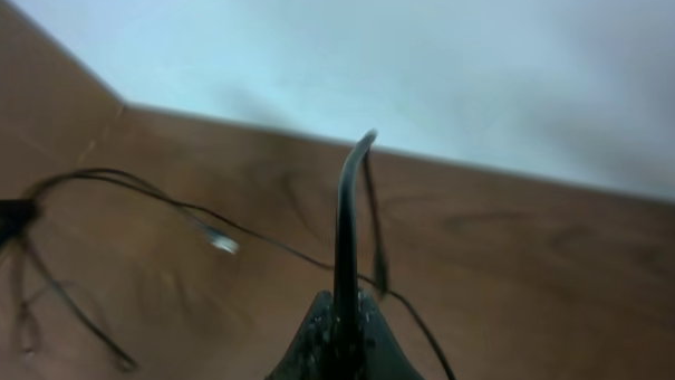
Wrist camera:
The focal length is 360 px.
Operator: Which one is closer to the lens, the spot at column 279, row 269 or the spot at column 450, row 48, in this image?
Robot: The spot at column 450, row 48.
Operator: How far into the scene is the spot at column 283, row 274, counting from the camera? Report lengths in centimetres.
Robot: 58.0 cm.
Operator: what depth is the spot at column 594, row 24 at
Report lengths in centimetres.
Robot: 31.3 cm.
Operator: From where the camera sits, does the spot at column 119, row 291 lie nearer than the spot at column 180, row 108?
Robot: Yes.
